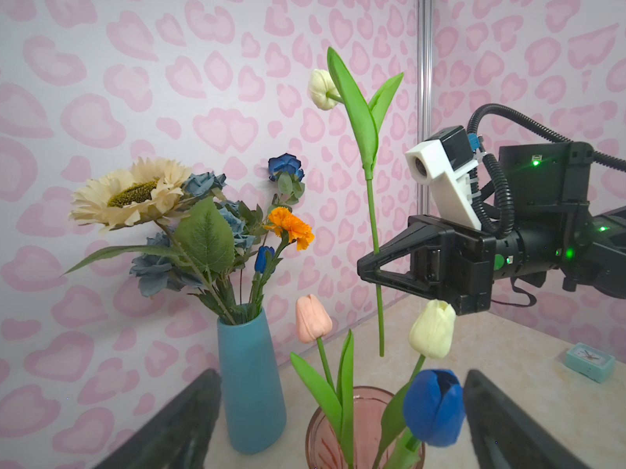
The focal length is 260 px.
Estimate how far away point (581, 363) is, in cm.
53.0
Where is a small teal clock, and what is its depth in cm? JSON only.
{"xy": [590, 362], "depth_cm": 52.3}
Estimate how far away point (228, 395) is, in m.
0.409
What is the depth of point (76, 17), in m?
0.370
